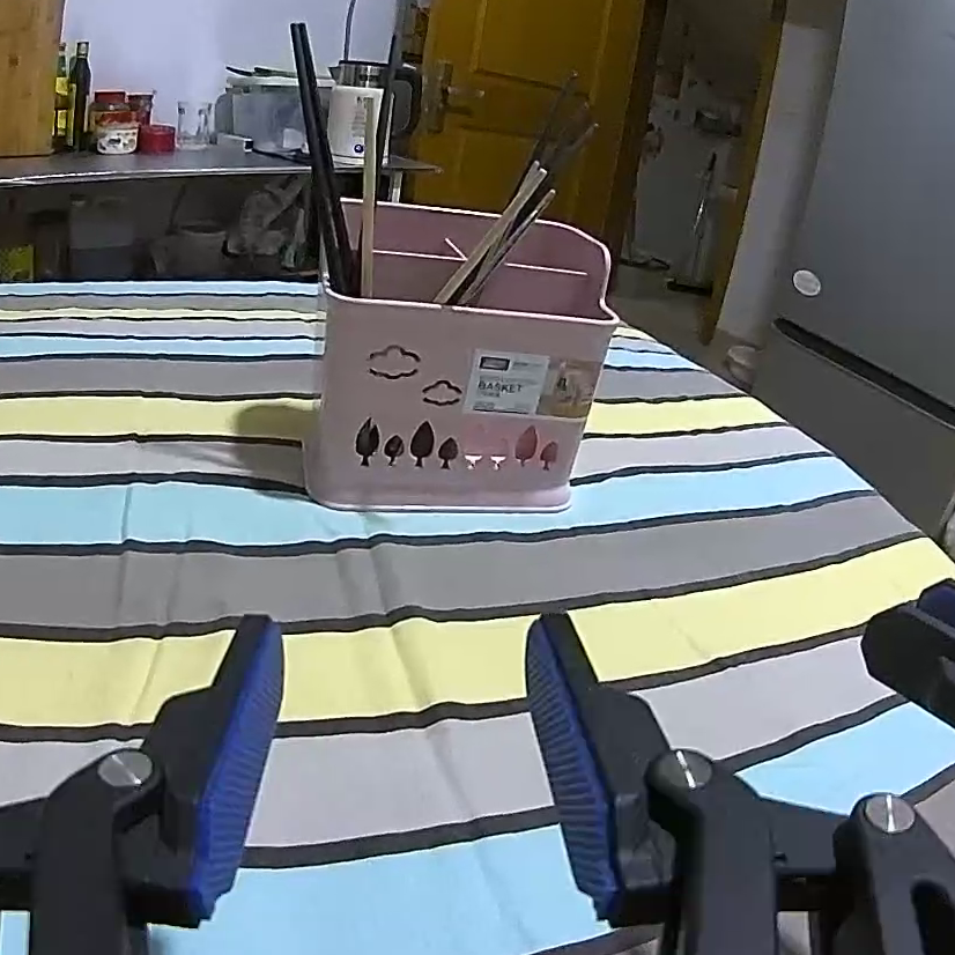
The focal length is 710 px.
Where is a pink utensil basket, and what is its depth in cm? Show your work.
Location: (445, 408)
Edges: (323, 351), (597, 379)
Apparent span = √((597 − 323)² + (379 − 351)²) = 275 px
Physical span ≈ 13.7 cm
Distance from the camera = focal length × physical span / apparent span = 710 × 13.7 / 275 = 35.4 cm
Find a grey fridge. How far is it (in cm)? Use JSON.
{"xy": [920, 267], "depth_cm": 97.3}
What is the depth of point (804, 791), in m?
0.223
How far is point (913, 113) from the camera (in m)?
0.897
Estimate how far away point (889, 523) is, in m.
0.397
